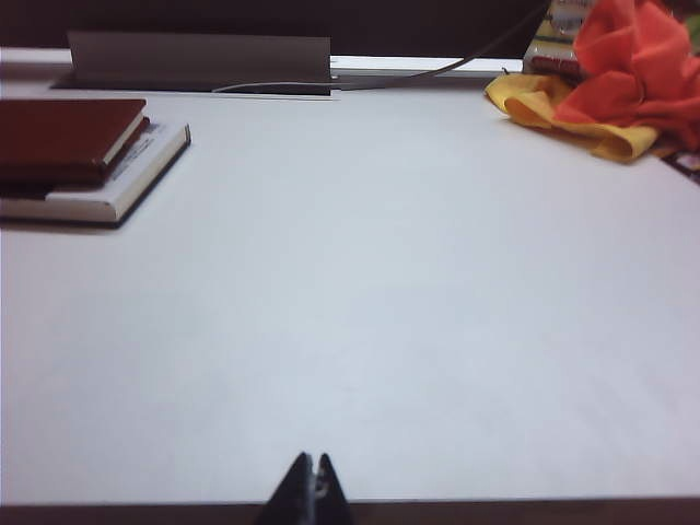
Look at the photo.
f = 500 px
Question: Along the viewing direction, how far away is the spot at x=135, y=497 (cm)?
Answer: 21.2 cm

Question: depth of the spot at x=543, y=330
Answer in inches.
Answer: 12.1 in

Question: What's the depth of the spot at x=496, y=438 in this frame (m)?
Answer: 0.243 m

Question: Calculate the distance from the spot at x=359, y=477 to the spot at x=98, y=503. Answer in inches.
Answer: 4.3 in

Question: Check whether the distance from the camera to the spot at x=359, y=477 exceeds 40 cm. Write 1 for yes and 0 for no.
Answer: 0

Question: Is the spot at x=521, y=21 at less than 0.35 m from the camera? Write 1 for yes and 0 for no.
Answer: 0

